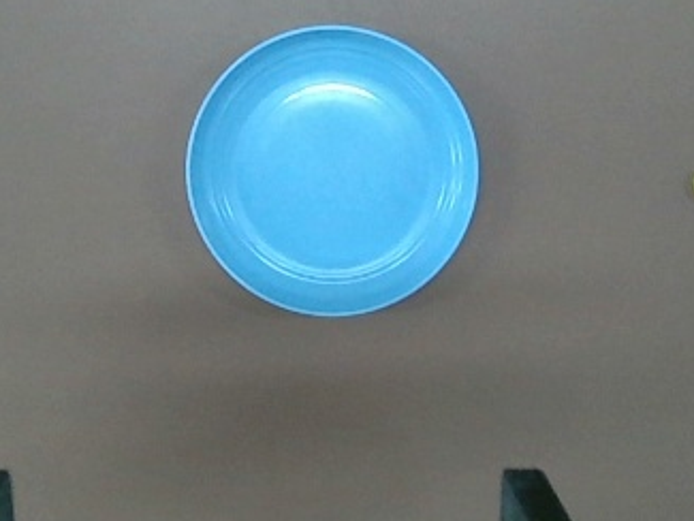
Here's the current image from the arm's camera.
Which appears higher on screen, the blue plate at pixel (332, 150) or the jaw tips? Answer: the blue plate at pixel (332, 150)
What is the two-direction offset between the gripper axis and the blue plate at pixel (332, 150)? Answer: 2 centimeters right, then 4 centimeters up
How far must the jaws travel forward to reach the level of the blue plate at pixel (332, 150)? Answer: 42 centimeters
